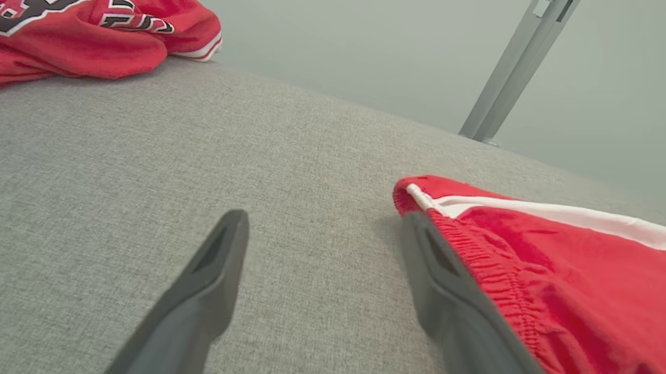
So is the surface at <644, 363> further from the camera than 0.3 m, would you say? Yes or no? No.
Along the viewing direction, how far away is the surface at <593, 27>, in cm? 63.0
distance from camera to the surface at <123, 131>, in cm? 25.2
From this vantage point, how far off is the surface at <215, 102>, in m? 0.317
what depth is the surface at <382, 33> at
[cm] 64.8
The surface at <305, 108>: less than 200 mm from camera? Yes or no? No.
